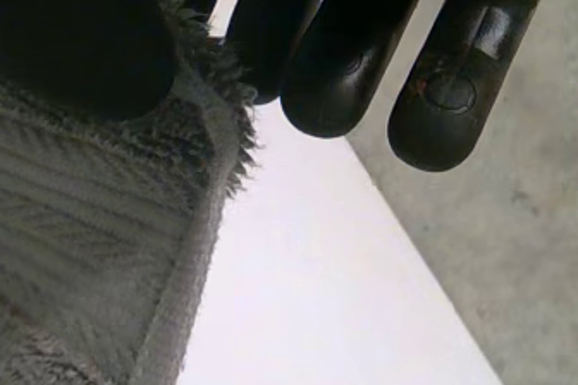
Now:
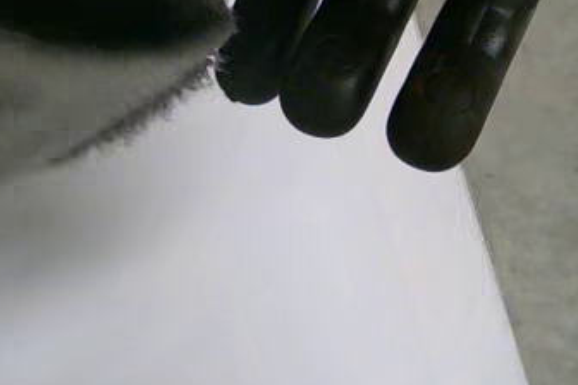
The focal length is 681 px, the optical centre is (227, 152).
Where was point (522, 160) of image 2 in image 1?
[458, 204]
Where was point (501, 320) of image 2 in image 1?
[487, 368]
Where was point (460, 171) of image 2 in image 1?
[402, 230]
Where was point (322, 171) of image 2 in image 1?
[305, 262]
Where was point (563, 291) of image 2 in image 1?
[534, 320]
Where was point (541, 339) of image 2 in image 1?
[527, 375]
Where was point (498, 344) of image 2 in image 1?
out of view
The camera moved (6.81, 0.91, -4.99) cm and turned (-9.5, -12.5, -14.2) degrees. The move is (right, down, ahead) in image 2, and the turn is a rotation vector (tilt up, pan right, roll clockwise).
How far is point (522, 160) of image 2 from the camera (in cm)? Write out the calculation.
Match in image 1: (458, 204)
Lens distortion: small
Without the rotation = (458, 204) rotated by (9.5, 12.5, 14.2) degrees = (628, 171)
Shift in x = 628 - 522 = 106 px
Pixels from centre = 628 - 227 = 401 px
Depth = (focal length * move right - pixels from centre * move ahead) / shift = (681 * 6.81 - 401 * (-4.99)) / 106 = (4637.61 - (-2000.99)) / 106 = 6638.6 / 106 = 62.6 cm
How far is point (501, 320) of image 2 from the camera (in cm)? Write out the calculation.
Match in image 1: (487, 368)
Lens distortion: small
Without the rotation = (487, 368) rotated by (9.5, 12.5, 14.2) degrees = (603, 344)
Shift in x = 603 - 501 = 102 px
Pixels from centre = 603 - 227 = 376 px
Depth = (focal length * move right - pixels from centre * move ahead) / shift = (681 * 6.81 - 376 * (-4.99)) / 102 = (4637.61 - (-1876.24)) / 102 = 6513.85 / 102 = 63.9 cm
